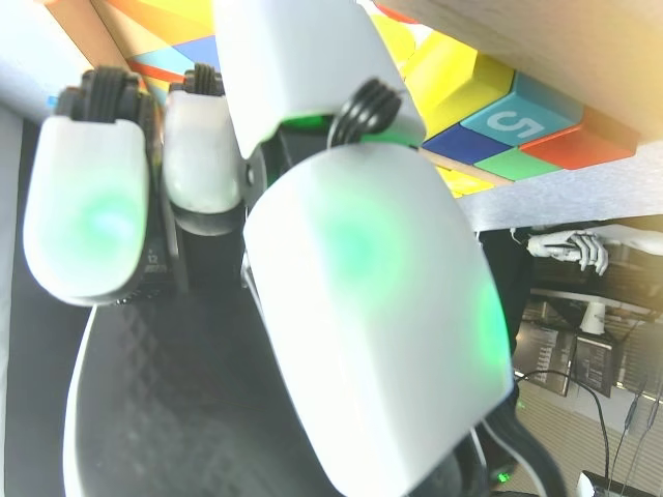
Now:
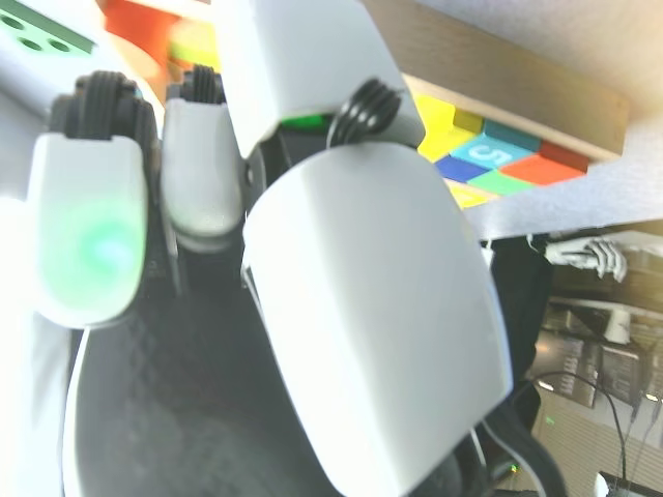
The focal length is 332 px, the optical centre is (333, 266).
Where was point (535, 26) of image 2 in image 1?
out of view
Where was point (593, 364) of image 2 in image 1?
[566, 354]
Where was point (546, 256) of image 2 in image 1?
[528, 248]
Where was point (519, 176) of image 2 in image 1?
[543, 157]
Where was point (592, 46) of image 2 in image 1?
out of view
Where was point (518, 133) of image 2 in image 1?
[557, 95]
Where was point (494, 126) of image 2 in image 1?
[528, 84]
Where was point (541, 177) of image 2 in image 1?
[570, 159]
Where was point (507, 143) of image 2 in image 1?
[541, 108]
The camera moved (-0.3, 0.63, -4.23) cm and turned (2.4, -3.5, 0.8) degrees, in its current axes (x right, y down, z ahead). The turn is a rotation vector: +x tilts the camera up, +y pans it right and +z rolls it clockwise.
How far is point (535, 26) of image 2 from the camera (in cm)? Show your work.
Same point in image 1: out of view, so can't triangulate
Estimated depth ≈ 12.1 cm
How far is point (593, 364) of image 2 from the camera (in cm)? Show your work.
Same point in image 1: (566, 354)
Lens distortion: too large to triangulate
Estimated depth ≈ 145.5 cm
